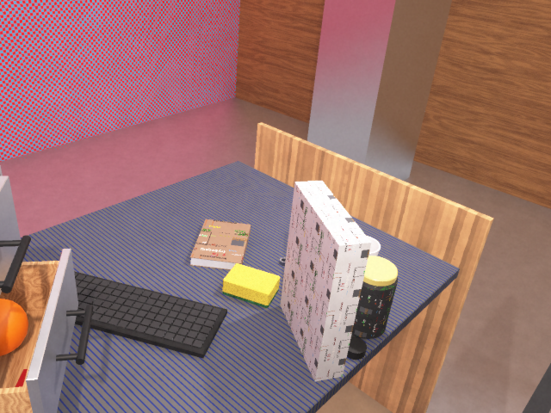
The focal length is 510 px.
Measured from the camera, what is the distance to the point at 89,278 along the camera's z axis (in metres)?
1.08

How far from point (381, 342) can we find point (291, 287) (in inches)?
8.38

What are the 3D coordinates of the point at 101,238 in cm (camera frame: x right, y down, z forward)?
(-42.1, 7.8, 123.8)

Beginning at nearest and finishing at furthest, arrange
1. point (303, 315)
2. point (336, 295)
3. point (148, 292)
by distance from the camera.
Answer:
point (336, 295)
point (303, 315)
point (148, 292)

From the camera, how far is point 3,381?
0.69m

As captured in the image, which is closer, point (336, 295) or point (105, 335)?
point (336, 295)

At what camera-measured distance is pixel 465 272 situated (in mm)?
1360

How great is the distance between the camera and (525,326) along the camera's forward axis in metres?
2.16

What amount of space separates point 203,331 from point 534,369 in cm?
153.9

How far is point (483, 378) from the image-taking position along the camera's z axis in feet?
6.18

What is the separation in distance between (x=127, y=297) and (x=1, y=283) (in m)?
0.46

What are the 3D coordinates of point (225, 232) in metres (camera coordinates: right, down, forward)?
(-0.123, 0.065, 1.267)

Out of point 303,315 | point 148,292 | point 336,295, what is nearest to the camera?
point 336,295

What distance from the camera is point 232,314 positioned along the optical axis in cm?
104.6

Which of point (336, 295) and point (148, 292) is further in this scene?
point (148, 292)

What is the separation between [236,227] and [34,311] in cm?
56.7

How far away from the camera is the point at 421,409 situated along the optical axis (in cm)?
162.2

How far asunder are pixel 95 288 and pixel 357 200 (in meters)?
0.80

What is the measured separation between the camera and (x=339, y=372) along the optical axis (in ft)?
3.01

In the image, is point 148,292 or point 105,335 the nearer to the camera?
point 105,335

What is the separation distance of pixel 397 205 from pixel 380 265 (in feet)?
1.61

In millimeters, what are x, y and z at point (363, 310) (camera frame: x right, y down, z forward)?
(170, 199, 978)

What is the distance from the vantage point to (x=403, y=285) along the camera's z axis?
3.876 ft
